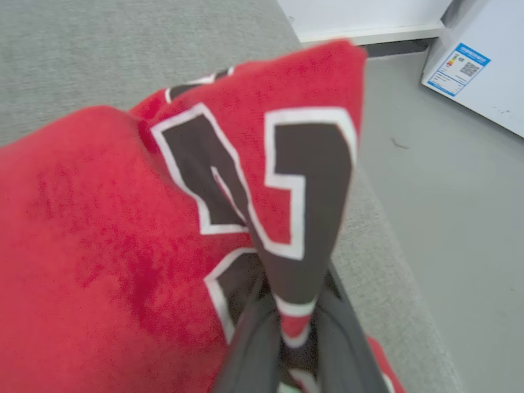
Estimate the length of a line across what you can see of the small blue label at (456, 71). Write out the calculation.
Physical span ≈ 11.0 cm
Opposite edges: (439, 90), (476, 51)
Span in the image = √((476 − 439)² + (90 − 51)²) = 54 px
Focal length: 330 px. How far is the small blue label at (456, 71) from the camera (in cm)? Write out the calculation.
Distance = focal length × physical span / span in the image = 330 × 11.0 / 54 = 67.2 cm
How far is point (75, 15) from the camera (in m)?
0.191
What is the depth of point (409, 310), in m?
0.175
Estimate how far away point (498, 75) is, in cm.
68.6
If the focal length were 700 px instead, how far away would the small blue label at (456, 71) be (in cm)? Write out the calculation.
Distance = focal length × physical span / span in the image = 700 × 11.0 / 54 = 142.6 cm
